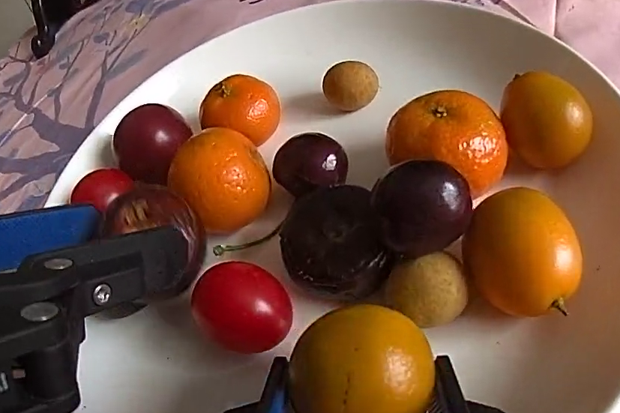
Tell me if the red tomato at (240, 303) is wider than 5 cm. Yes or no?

no

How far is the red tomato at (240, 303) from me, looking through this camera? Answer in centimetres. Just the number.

13.5

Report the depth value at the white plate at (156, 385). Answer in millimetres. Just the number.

150

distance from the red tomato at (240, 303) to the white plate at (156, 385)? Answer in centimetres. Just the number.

5.2

